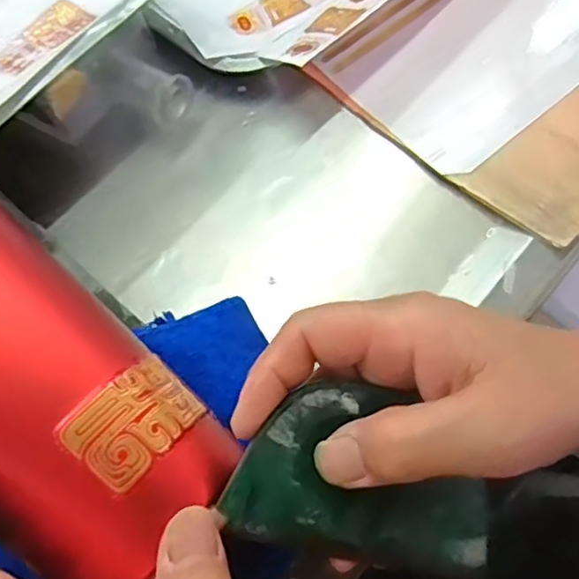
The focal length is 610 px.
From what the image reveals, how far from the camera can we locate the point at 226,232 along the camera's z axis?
353 mm

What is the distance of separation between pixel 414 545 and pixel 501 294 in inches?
5.97

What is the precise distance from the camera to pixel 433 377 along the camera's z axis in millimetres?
195

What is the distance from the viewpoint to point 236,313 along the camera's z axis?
0.315 metres

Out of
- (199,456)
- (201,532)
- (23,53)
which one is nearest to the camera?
(201,532)

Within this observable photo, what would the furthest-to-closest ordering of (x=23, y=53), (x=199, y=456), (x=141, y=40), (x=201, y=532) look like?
(x=141, y=40)
(x=23, y=53)
(x=199, y=456)
(x=201, y=532)

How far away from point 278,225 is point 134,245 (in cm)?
8.4

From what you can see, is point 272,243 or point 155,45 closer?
point 272,243

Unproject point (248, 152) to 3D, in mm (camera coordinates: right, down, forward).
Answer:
(-25, -83, 371)

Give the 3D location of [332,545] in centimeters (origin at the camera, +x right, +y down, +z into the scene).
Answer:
(1.5, 8.7, 20.7)

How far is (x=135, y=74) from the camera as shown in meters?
0.348

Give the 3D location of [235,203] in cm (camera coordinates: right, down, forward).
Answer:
(-3.1, -5.0, 36.0)

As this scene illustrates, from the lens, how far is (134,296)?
0.338 meters

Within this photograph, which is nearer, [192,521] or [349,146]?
[192,521]

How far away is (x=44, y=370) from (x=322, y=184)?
0.634ft

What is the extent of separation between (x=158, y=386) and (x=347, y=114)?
0.221 meters

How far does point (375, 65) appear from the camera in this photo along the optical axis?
0.384m

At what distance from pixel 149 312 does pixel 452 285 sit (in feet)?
0.534

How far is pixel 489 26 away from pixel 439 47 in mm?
35

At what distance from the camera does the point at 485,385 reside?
0.611 feet

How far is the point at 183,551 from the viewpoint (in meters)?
0.184

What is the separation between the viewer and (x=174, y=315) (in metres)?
0.326
